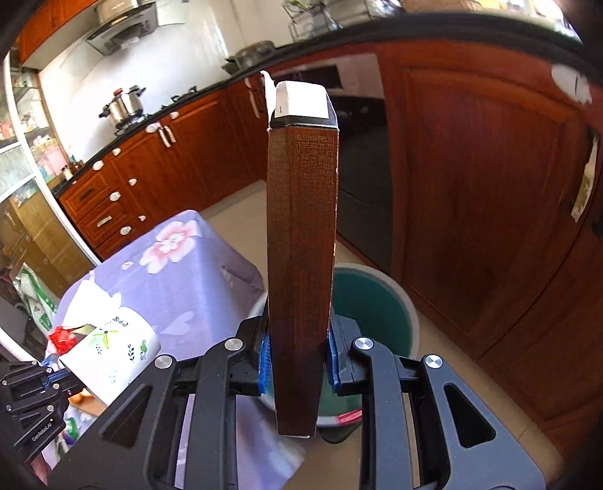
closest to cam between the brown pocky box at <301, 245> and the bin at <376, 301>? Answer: The brown pocky box, it seems.
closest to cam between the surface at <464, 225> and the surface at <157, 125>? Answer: The surface at <464, 225>, it seems.
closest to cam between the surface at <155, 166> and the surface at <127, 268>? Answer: The surface at <127, 268>, it seems.
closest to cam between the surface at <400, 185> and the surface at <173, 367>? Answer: The surface at <173, 367>, it seems.
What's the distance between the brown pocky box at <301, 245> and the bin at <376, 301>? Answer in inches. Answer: ~12.4 inches
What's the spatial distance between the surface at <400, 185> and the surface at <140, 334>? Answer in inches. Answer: Roughly 18.9 inches.
